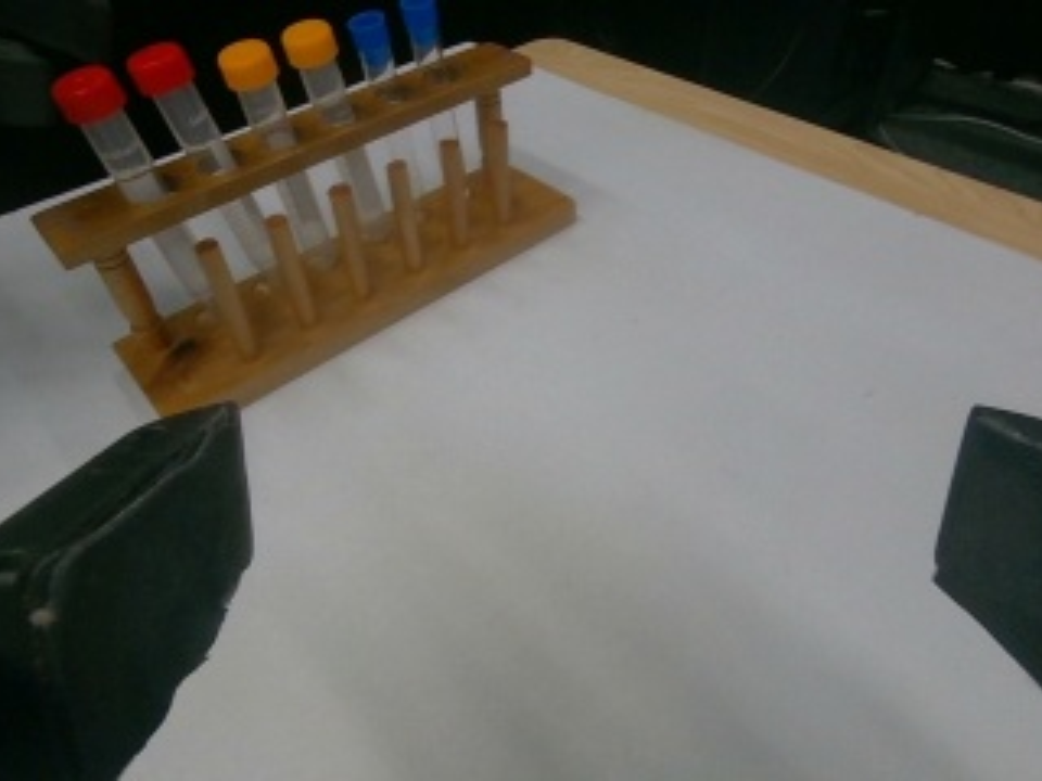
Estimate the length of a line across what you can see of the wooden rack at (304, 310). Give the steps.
True size ≈ 20.0 cm
Opposite edges: (125, 314), (511, 164)
Apparent size = √((511 − 125)² + (314 − 164)²) = 414 px
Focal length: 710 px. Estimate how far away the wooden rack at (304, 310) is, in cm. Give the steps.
Distance from the camera = focal length × true size ÷ apparent size = 710 × 20.0 ÷ 414 = 34.3 cm
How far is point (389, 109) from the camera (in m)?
0.328
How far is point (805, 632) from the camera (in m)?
0.232
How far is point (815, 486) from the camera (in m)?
0.272
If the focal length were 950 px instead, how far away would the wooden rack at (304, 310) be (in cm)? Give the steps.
Distance from the camera = focal length × true size ÷ apparent size = 950 × 20.0 ÷ 414 = 45.9 cm
